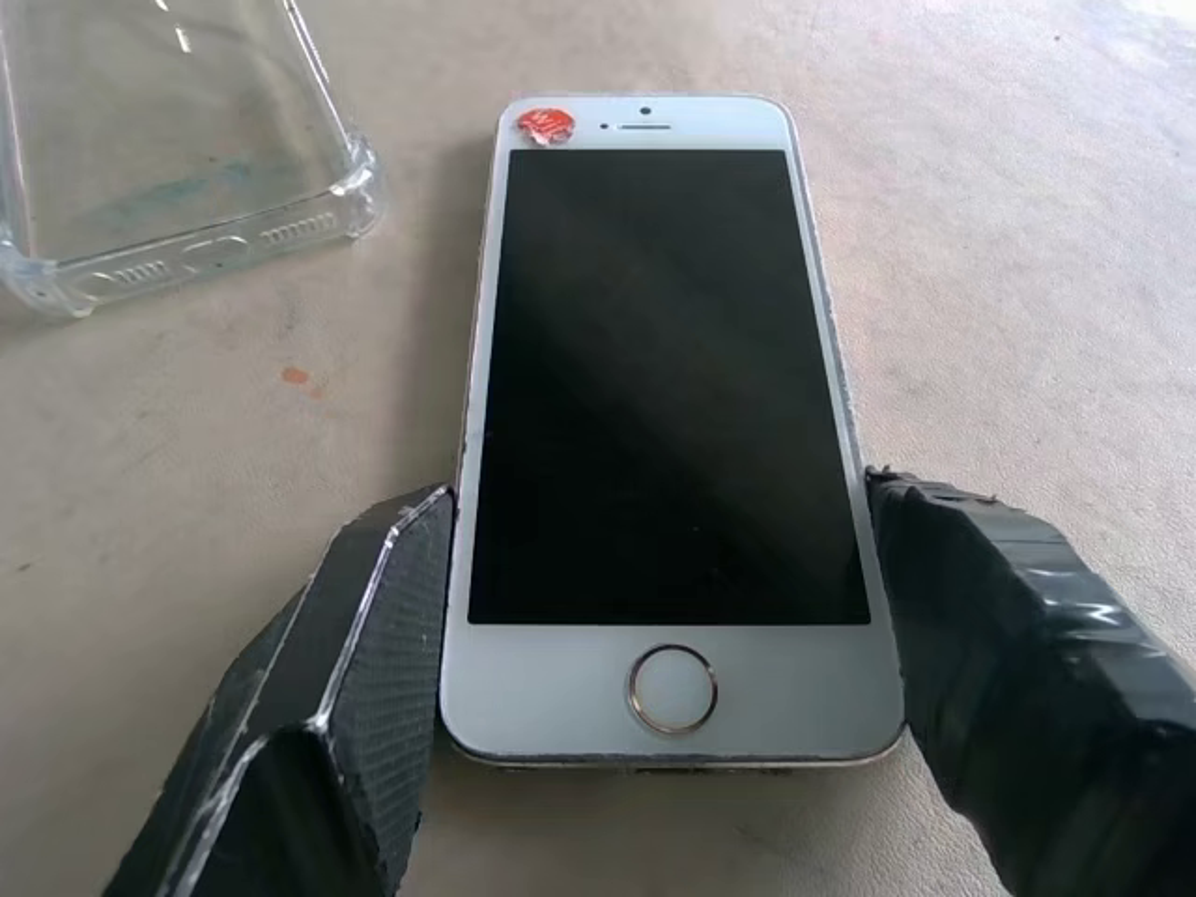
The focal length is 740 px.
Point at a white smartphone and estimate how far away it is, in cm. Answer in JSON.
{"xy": [666, 597], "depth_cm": 9.3}
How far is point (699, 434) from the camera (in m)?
0.105
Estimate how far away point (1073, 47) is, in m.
0.169
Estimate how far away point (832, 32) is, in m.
0.171
